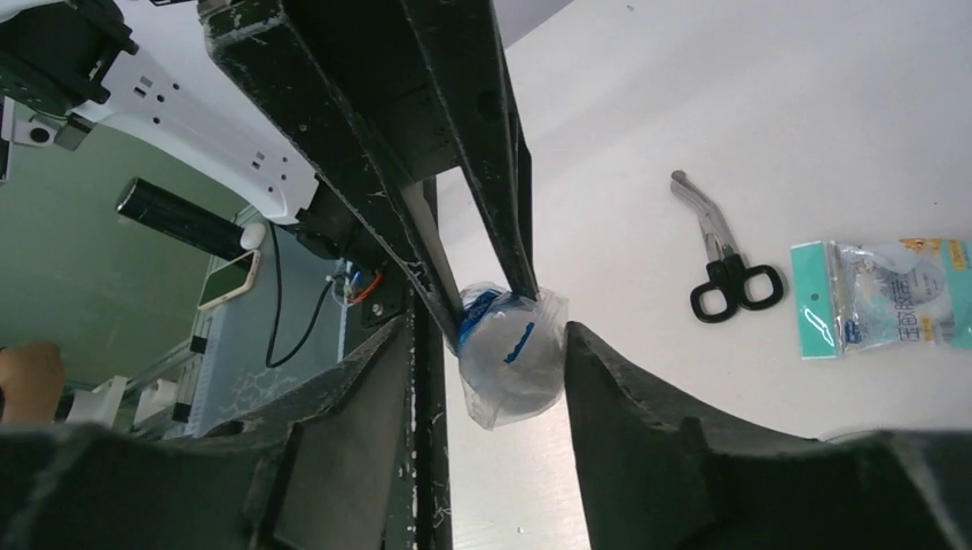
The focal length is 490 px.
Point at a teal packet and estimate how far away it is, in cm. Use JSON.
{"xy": [882, 295], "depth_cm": 29.0}
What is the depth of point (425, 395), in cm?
50.9
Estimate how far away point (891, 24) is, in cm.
37.0
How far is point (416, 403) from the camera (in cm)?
51.1
